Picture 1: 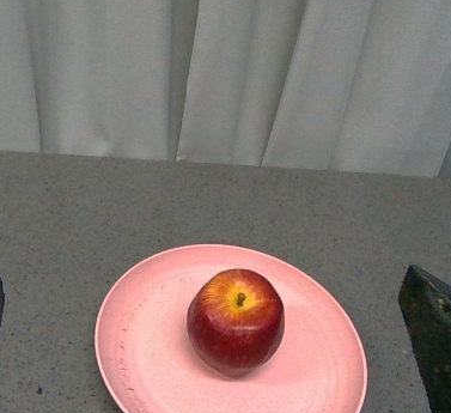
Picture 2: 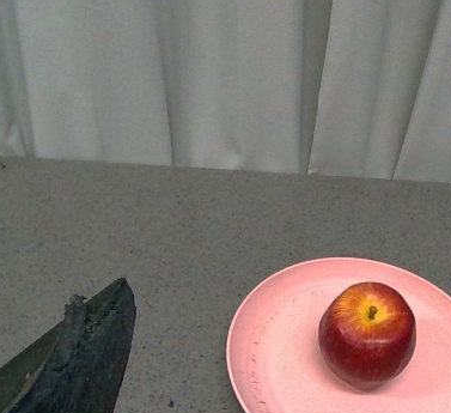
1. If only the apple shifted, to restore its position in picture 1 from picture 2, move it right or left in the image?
Left
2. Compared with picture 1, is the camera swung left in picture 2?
Yes
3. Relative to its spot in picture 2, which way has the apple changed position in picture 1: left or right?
Left
